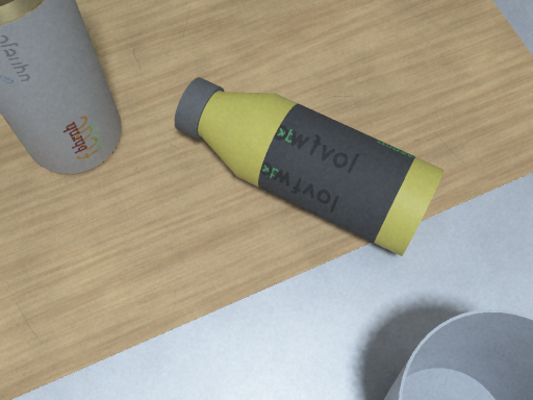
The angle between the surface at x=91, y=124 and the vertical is 0 degrees.
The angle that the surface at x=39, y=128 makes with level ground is 90 degrees.
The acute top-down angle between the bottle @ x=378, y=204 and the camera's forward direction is 63 degrees.
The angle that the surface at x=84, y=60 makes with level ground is 90 degrees.
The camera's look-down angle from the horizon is 67 degrees.
